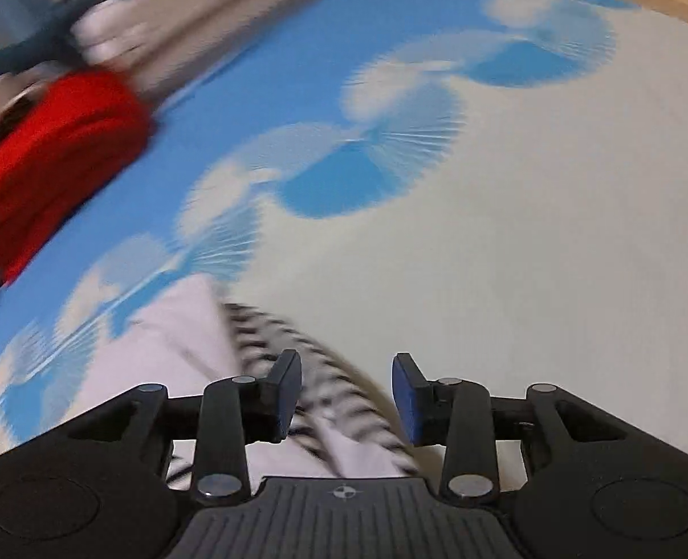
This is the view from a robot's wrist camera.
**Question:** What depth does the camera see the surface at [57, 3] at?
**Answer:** About 1.399 meters

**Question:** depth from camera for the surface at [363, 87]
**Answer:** About 0.603 meters

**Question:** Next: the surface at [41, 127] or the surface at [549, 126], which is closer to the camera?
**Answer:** The surface at [549, 126]

